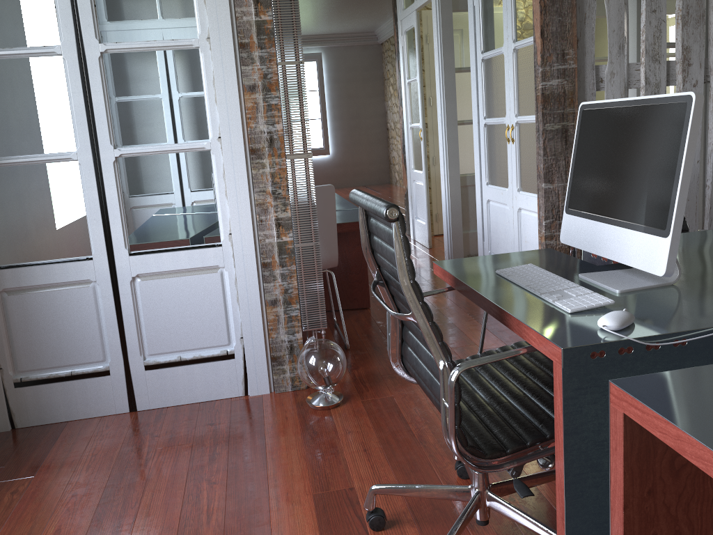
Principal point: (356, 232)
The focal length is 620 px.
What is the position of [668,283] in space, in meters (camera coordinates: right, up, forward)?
(0.81, -0.13, 1.59)

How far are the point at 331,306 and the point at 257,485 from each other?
174 cm

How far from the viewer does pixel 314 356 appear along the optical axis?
2616mm

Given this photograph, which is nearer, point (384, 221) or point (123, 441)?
point (384, 221)

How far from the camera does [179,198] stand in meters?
2.71

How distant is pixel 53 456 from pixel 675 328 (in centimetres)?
231

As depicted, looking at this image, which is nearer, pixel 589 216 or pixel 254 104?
pixel 589 216

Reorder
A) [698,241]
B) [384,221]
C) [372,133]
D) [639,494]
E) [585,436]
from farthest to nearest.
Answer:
[372,133] > [698,241] > [384,221] > [585,436] > [639,494]

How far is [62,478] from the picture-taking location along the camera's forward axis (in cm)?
228

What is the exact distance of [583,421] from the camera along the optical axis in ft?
4.13

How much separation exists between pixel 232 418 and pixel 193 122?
1290mm

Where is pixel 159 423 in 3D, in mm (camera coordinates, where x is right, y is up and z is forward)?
(-855, -823, 2670)

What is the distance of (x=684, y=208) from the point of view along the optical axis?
1.38 metres

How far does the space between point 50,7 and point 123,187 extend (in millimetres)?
774

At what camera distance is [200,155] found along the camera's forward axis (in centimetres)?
269

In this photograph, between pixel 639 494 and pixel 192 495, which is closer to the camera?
pixel 639 494

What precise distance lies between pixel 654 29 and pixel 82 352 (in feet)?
9.84

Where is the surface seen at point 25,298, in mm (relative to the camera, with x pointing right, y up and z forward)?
(-1424, -282, 2652)

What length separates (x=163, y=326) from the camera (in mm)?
2776

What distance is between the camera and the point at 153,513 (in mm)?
2021

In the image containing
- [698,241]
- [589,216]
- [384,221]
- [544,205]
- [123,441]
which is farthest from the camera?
[544,205]

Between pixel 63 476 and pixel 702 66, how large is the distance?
330 cm

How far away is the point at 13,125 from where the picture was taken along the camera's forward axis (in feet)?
8.34
